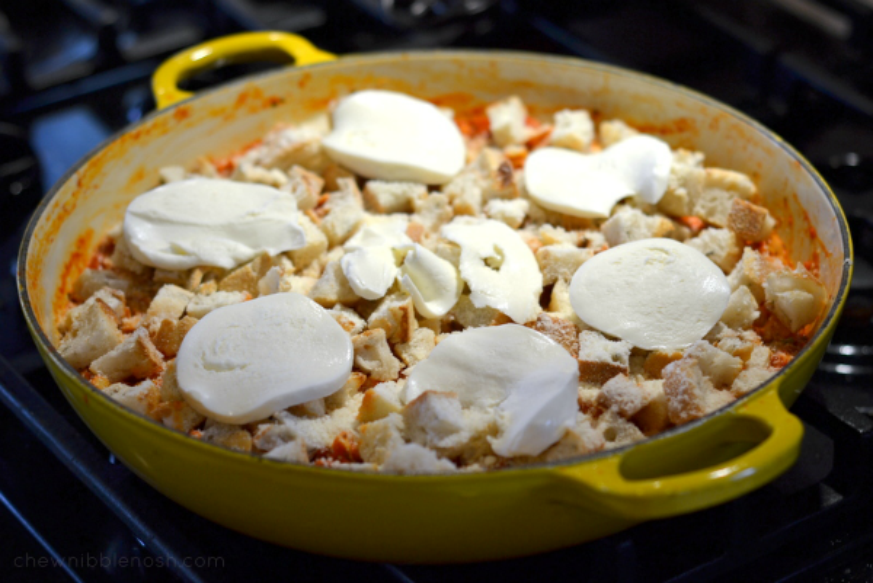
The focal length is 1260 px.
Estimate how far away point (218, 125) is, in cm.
63.4
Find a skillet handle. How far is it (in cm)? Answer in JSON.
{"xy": [690, 464], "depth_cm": 42.8}
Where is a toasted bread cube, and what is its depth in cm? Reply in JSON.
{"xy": [130, 359], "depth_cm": 49.1}
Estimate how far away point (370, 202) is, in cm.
58.6
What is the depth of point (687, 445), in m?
0.417
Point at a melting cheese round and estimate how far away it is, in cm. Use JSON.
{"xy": [210, 224], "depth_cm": 55.1}
